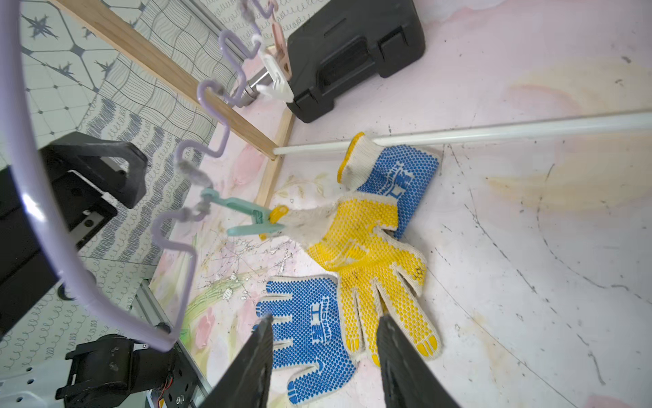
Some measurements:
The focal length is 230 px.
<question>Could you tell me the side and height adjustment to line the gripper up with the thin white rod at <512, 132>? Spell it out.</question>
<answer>one hundred ninety-six millimetres right and forty millimetres up</answer>
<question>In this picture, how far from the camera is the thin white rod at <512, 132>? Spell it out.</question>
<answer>two hundred thirty-seven millimetres</answer>
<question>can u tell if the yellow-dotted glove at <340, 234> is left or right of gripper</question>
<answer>right</answer>
